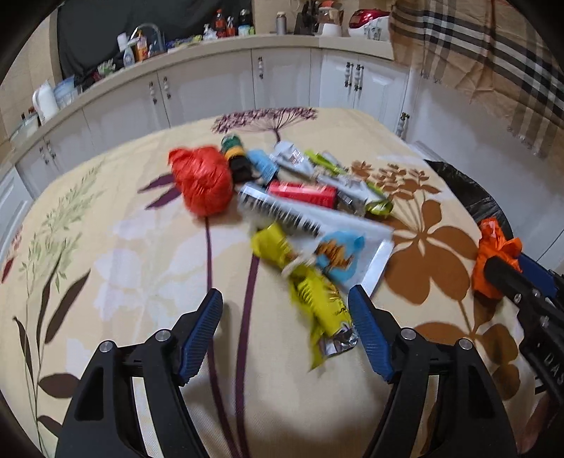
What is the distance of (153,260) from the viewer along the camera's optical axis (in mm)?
142

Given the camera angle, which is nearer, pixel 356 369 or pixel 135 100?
pixel 356 369

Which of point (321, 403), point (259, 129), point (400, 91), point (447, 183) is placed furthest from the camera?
point (400, 91)

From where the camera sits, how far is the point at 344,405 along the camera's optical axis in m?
0.08

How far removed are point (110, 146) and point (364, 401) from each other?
4.216ft

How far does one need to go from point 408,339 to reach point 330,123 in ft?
0.97

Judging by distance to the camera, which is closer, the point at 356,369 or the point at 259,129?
the point at 356,369

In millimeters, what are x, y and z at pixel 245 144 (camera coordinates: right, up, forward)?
(-48, 113, 245)

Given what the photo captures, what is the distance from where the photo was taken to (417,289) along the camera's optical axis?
0.12m

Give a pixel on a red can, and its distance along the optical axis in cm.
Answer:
[303,192], 14.9 cm

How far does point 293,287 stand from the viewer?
11.6 centimetres

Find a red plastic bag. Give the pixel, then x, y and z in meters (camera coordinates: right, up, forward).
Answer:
(203, 181), at (-0.057, 0.038, 0.141)

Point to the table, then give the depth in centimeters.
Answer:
(106, 247), 14.9 centimeters

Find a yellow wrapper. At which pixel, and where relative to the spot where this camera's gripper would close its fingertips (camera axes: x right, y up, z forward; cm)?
[317,296], offset (1.7, 0.4, -2.4)

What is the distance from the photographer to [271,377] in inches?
3.80

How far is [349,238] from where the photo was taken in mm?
121

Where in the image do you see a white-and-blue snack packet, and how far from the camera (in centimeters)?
(328, 240), 12.0 centimeters

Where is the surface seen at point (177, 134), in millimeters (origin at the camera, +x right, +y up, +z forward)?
(-173, 165, 288)

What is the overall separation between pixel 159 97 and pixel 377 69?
0.93 m

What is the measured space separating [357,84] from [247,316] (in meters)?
0.89

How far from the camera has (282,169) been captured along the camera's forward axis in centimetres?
20.4

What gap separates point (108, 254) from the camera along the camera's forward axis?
14.4 centimetres
